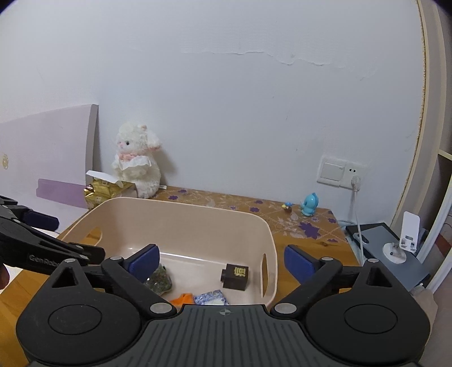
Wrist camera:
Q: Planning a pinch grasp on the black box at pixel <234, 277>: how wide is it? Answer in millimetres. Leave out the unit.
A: 45
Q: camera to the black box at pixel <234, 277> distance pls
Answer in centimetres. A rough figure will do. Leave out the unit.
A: 33
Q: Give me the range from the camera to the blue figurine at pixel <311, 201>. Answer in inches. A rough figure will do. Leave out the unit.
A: 23
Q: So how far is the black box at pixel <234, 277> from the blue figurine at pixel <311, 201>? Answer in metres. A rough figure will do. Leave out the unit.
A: 0.37
